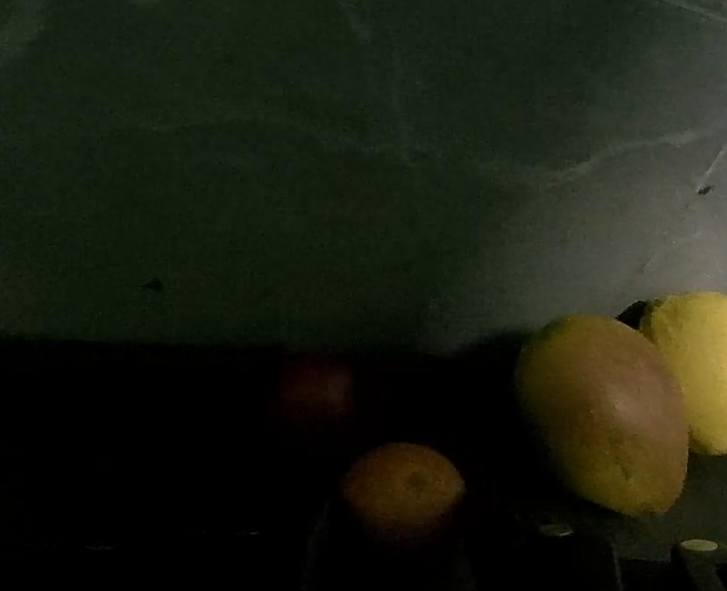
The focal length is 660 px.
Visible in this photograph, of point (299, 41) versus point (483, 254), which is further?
point (483, 254)

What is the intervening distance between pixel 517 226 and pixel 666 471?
0.293ft

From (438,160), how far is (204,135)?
0.061 metres

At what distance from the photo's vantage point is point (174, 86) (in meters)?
0.143

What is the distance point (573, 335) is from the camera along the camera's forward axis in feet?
0.614

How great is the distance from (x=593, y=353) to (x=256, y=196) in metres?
0.106

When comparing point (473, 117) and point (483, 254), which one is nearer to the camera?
point (473, 117)

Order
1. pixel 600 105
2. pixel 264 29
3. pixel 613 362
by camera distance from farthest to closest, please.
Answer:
pixel 613 362 > pixel 600 105 > pixel 264 29

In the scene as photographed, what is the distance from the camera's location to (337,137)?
6.31 inches

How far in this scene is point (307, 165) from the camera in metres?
0.167

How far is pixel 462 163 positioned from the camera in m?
0.171

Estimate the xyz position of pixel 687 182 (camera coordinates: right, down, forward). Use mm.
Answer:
(99, -36, 181)

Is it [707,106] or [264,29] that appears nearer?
[264,29]

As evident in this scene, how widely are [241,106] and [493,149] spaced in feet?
0.218

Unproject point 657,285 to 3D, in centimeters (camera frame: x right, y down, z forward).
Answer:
(10.7, -0.5, 22.2)

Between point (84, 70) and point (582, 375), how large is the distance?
15.5cm

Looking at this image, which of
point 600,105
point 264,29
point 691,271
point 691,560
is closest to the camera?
point 691,560

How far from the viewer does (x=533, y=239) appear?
19.6 cm

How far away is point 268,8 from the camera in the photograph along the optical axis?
0.428 ft

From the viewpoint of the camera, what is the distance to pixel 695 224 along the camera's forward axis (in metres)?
0.197

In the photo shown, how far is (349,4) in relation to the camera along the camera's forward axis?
13.2 cm

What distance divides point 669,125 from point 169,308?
0.530 feet

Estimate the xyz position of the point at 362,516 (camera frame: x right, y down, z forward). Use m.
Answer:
(0.000, 0.049, 0.139)
